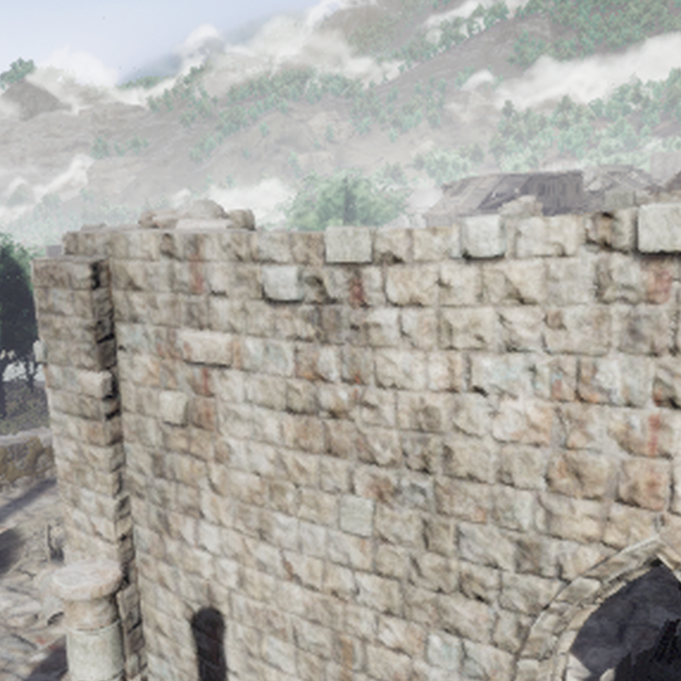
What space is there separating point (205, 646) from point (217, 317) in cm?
456

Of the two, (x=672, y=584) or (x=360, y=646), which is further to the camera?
(x=672, y=584)

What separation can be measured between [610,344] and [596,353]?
0.14 m

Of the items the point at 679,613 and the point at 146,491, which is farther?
the point at 679,613

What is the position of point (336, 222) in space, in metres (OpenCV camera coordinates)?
(-0.74, -11.16, 74.05)

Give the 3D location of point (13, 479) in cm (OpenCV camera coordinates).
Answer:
(-901, 383, 1979)

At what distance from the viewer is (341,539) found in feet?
27.6

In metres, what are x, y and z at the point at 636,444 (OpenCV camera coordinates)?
(2.37, 0.86, 6.53)

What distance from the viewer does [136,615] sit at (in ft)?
35.3

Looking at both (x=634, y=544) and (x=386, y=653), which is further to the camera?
(x=386, y=653)

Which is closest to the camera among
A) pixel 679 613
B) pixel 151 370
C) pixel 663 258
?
pixel 663 258

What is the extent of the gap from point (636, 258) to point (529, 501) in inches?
91.7

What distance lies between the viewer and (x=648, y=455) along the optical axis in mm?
6488

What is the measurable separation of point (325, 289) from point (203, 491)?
129 inches

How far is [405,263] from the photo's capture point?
296 inches

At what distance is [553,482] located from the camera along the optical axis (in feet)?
22.9

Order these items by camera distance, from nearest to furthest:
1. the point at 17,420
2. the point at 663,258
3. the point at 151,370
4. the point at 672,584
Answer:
1. the point at 663,258
2. the point at 151,370
3. the point at 672,584
4. the point at 17,420

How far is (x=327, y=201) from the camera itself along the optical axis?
7376 centimetres

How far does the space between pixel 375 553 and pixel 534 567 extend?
1.73 m

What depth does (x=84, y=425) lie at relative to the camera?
10.2 metres

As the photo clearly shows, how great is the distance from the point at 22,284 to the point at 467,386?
31385 millimetres

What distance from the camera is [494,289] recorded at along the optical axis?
704 centimetres

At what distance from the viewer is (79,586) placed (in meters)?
6.22
